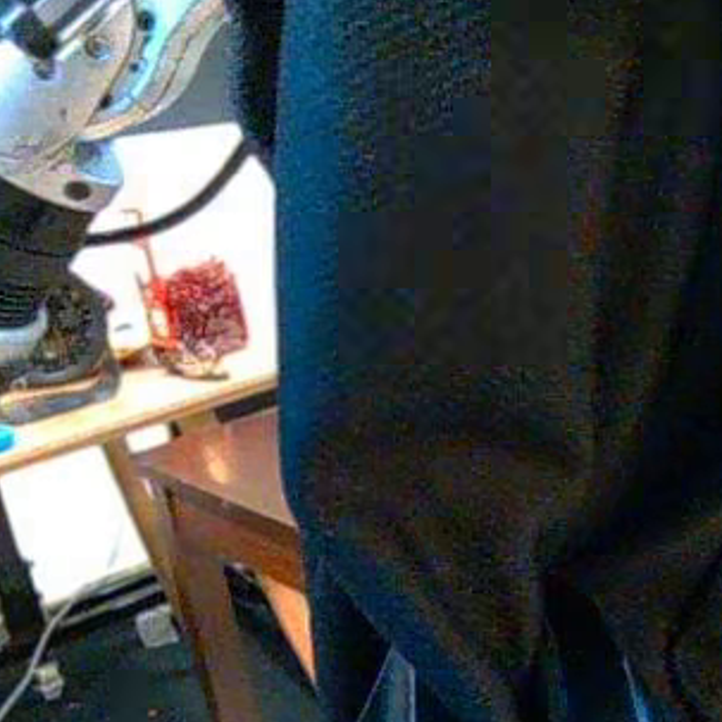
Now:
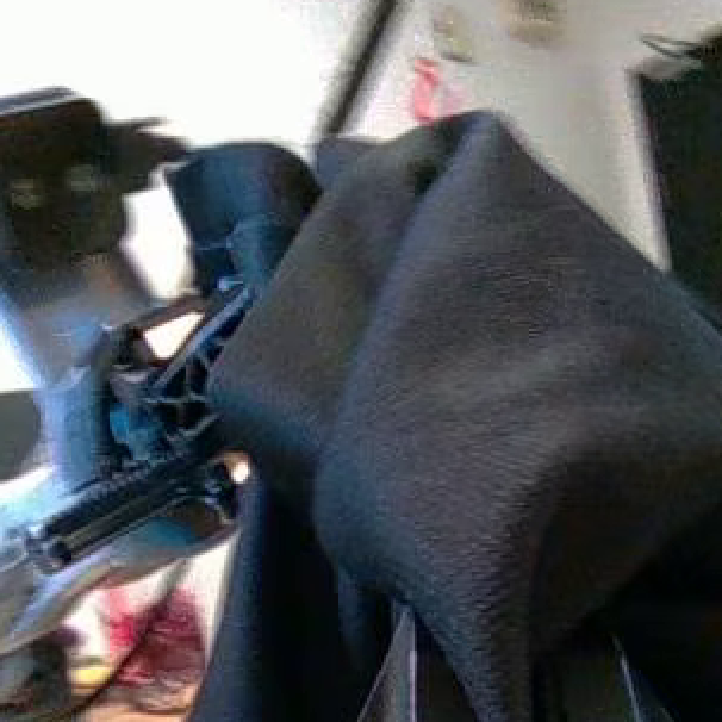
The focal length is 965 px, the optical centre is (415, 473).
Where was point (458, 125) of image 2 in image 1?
out of view
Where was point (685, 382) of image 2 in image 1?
on the gripper
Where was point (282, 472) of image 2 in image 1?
moved
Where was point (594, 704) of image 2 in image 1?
on the gripper
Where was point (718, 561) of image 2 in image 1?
on the gripper
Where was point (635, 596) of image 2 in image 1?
on the gripper
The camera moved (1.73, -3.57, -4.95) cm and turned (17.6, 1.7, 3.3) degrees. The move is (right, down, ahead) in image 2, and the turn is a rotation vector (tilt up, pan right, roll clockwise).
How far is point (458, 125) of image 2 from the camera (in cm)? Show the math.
Same point in image 1: out of view, so can't triangulate
Estimated depth: about 13.6 cm
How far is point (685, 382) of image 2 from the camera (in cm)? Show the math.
Same point in image 1: it moves with the camera, so can't triangulate
Estimated depth: about 9.4 cm
